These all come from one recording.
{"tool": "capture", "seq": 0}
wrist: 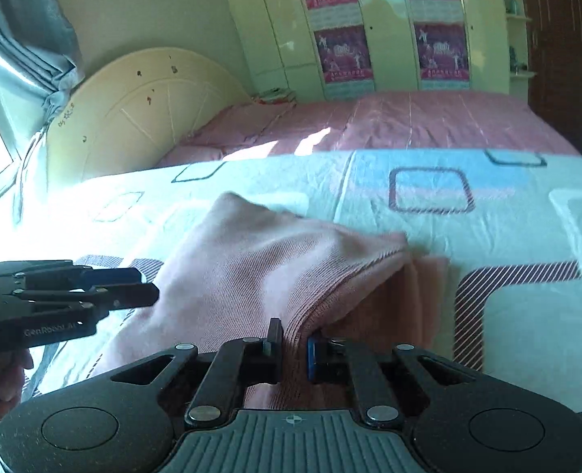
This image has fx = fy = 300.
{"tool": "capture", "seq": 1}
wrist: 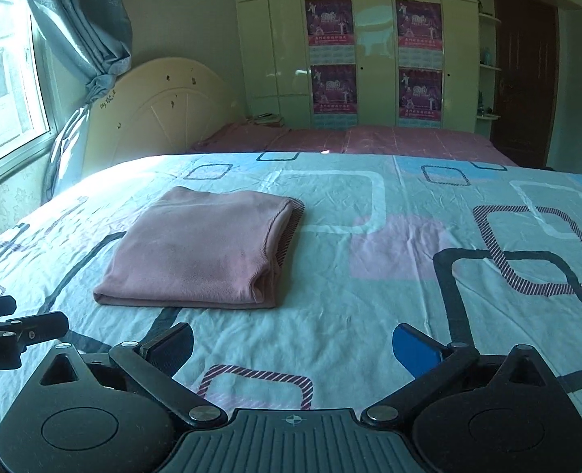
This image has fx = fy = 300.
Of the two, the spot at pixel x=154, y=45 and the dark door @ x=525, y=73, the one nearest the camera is the spot at pixel x=154, y=45.
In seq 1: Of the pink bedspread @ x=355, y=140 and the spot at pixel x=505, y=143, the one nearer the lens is the pink bedspread @ x=355, y=140.
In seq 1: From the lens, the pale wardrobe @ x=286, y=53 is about eight feet away.
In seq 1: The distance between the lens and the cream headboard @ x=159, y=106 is five feet.
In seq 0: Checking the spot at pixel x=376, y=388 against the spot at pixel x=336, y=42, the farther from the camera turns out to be the spot at pixel x=336, y=42.
